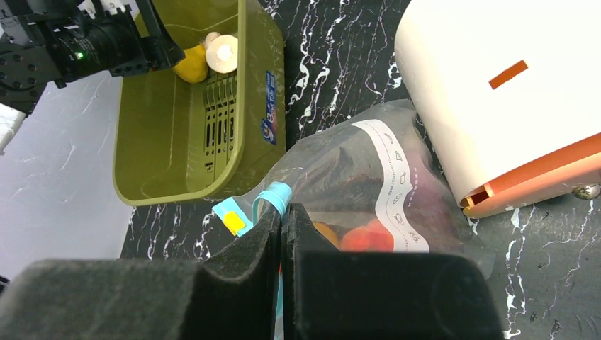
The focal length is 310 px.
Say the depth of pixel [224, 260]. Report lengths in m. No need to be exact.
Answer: 0.08 m
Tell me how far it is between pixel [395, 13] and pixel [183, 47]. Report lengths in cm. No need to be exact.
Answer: 43 cm
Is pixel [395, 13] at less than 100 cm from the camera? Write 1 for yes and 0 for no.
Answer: 1
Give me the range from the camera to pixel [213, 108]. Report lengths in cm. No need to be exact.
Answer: 64 cm
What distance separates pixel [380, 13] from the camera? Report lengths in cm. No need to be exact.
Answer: 51 cm
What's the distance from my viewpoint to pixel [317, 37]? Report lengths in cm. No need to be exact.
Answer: 57 cm
